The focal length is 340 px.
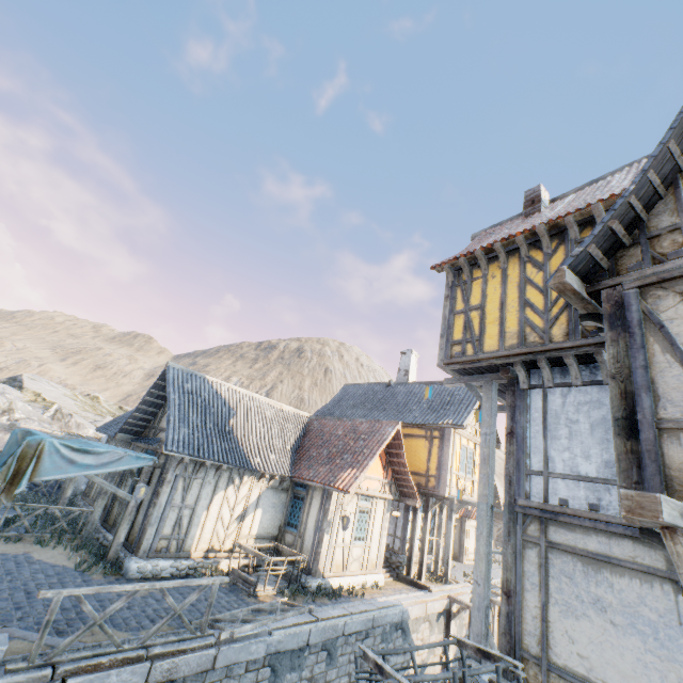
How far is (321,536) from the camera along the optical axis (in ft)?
40.5

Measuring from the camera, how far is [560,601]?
5.80 m

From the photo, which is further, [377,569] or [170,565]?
[377,569]

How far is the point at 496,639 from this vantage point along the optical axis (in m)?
17.9

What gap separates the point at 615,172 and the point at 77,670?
1597cm

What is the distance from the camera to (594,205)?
23.0 feet

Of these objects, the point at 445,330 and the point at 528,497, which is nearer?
the point at 528,497

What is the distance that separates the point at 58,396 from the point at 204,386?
24.6m

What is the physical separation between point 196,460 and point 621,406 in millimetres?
11490

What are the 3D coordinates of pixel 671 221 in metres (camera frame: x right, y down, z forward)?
(4.45, -1.62, 4.60)

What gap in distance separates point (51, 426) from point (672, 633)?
28.8 meters

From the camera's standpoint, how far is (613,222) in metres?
4.69

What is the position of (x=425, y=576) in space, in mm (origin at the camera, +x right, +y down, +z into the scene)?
(4097, 11509, 16703)

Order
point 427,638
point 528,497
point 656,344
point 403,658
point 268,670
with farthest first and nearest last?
1. point 427,638
2. point 403,658
3. point 268,670
4. point 528,497
5. point 656,344

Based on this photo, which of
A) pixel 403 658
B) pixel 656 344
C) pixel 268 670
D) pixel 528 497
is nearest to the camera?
pixel 656 344

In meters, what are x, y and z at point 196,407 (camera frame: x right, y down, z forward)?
(-5.36, 2.43, 12.66)

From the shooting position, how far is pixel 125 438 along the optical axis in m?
13.8

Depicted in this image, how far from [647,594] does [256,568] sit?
37.7 ft

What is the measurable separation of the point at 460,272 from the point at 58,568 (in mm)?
13613

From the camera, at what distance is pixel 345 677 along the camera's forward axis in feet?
32.1

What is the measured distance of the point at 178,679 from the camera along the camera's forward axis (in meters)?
6.59

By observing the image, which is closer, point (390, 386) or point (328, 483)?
point (328, 483)

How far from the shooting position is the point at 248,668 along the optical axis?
7648 mm
